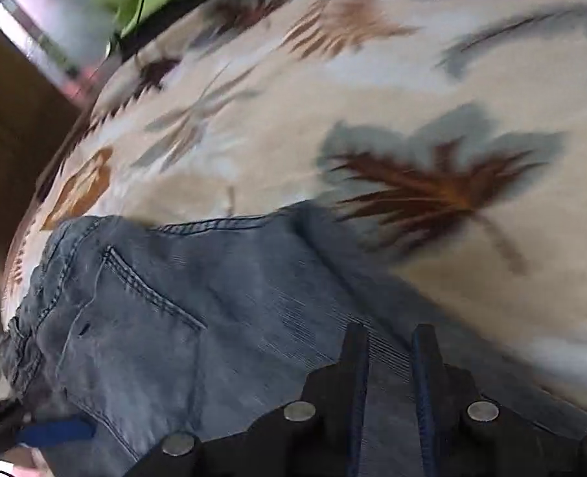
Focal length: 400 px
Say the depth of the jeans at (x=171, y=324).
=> I'd estimate 22.0 centimetres.
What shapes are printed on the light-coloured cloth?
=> The cloth is printed with leaves in brown, orange and grey-green tones.
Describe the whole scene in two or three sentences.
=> A grey-blue denim garment with visible stitching lies on a cream cloth decorated with leaves. Dark gripper fingers with round, screw-like fittings reach in from the bottom edge. The upper left corner shows a blurry background with a bit of bright green.
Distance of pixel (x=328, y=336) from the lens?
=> Maybe 17.5 centimetres.
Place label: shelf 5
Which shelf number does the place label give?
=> Shelf 5
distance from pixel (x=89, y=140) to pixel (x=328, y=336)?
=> About 51.1 centimetres apart.
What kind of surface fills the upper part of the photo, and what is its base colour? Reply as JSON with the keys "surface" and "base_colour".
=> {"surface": "printed fabric", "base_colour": "cream"}
